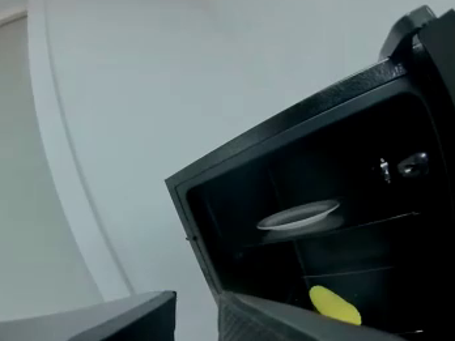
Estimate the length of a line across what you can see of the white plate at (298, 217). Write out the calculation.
True size: about 16.5 cm
Edges: (258, 228), (339, 205)
Apparent size = sqrt((339 - 258)^2 + (228 - 205)^2) = 84 px
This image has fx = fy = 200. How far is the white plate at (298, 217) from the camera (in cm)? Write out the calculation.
Depth = focal length * true size / apparent size = 200 * 16.5 / 84 = 39.3 cm
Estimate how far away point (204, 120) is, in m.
0.815
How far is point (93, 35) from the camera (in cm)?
70.8
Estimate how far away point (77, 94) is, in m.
0.668
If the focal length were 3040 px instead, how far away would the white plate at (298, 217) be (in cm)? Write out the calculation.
Depth = focal length * true size / apparent size = 3040 * 16.5 / 84 = 597.1 cm
